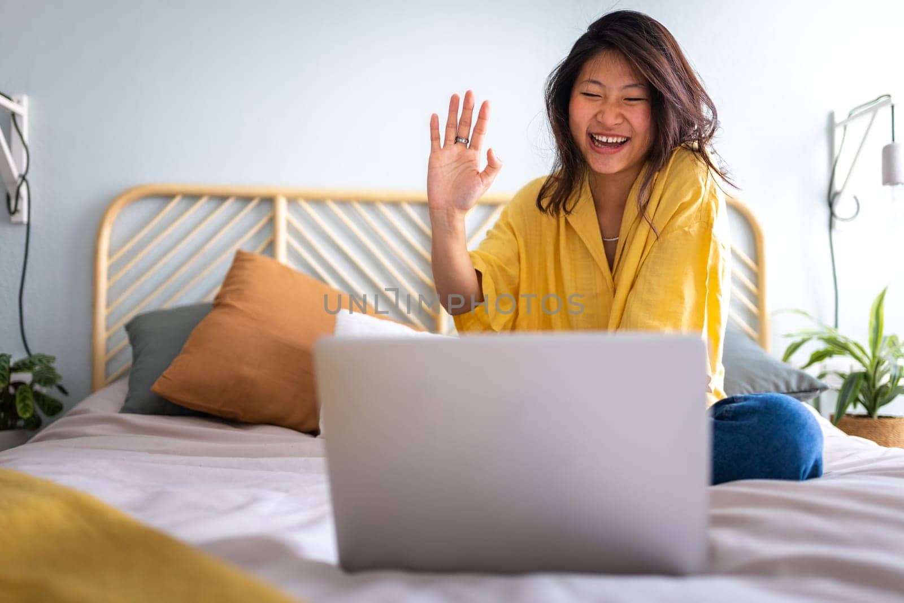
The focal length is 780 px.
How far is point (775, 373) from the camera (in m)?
1.93
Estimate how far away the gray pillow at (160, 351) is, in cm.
196.0
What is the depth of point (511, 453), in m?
0.56
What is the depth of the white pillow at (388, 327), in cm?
184.6
